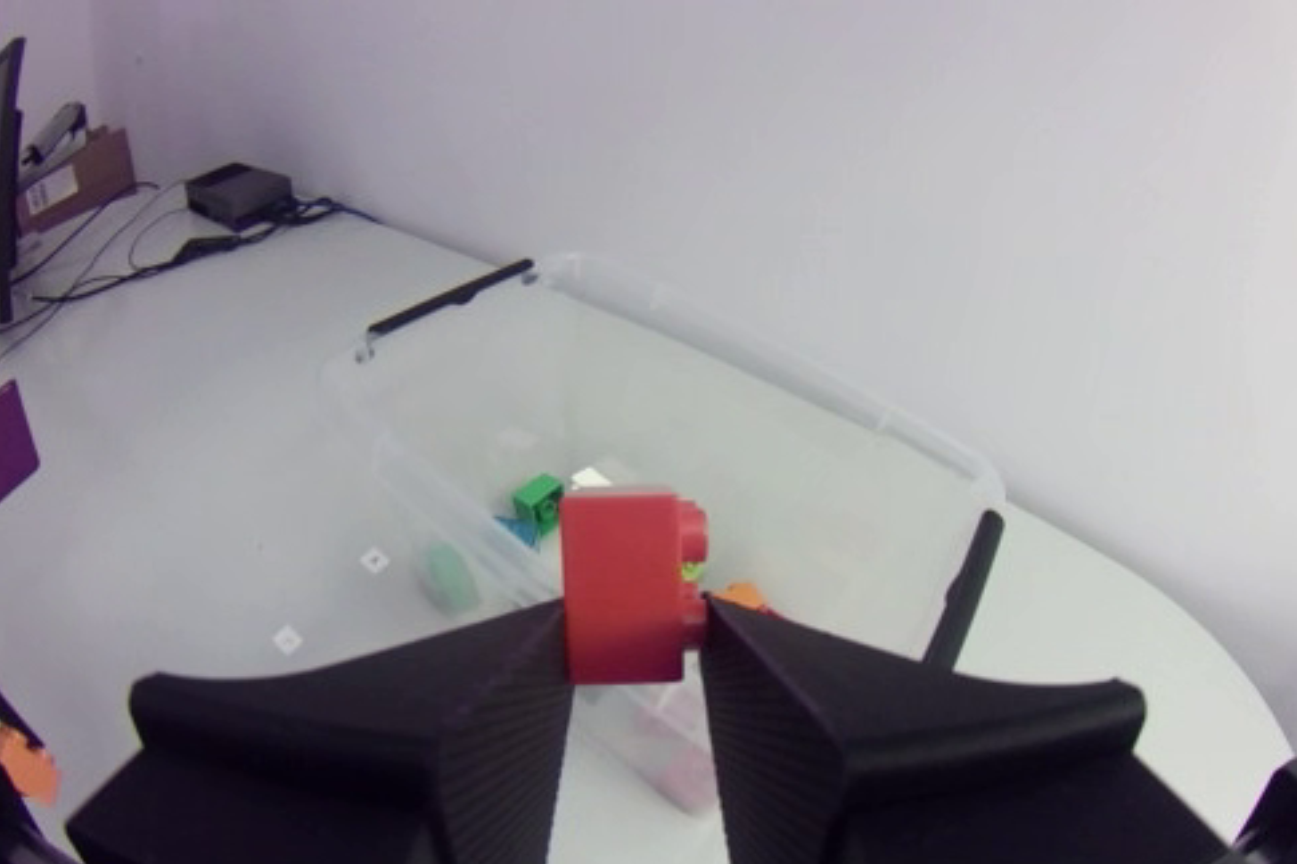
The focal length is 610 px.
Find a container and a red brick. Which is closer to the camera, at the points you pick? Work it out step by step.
Container: at (782, 375), depth ~ 30.7 cm
Red brick: at (629, 581), depth ~ 9.3 cm
Compare the depths: 9.3 < 30.7
Closer: red brick
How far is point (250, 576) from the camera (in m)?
0.352
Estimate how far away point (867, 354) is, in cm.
53.5
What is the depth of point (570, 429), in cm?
41.4
